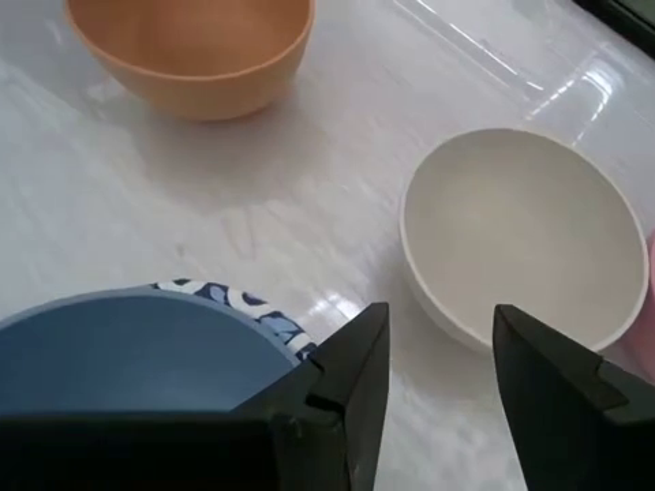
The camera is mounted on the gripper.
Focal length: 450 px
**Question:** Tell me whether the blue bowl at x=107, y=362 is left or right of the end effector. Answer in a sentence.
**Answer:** In the photo, the blue bowl at x=107, y=362 is found to the left of the gripper.

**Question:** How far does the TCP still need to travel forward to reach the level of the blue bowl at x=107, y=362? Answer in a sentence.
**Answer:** The blue bowl at x=107, y=362 lies ahead of the gripper tips, along the gripper axis, by 0.082 meters.

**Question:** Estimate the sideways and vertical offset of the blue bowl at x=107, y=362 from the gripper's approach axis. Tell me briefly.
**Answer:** Shift 0.148 meters to the left and 0.070 meters down.

